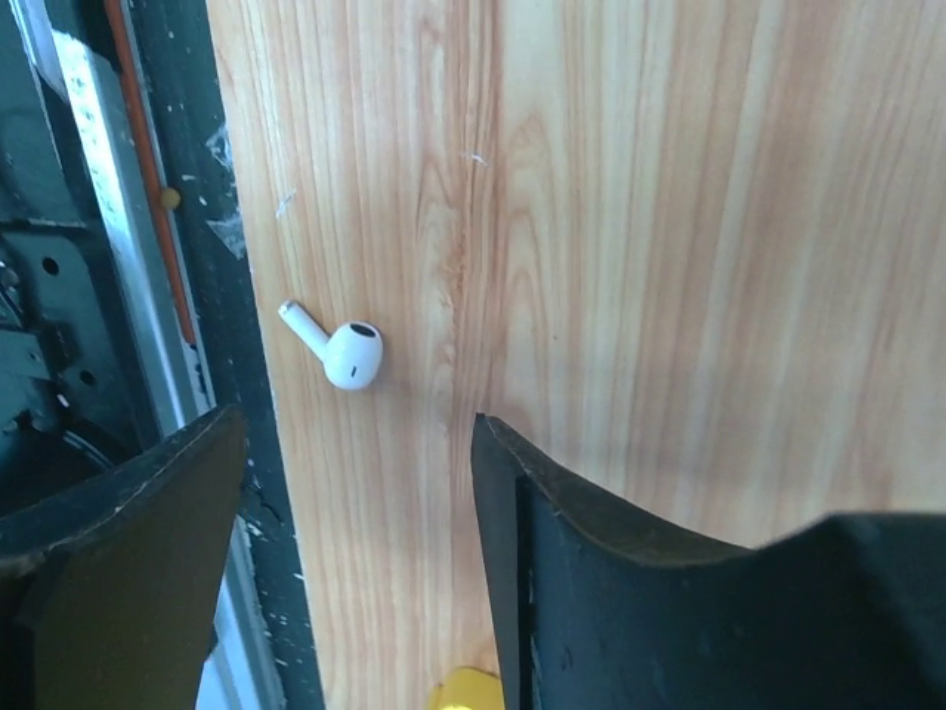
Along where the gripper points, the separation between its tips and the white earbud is 2.6cm.
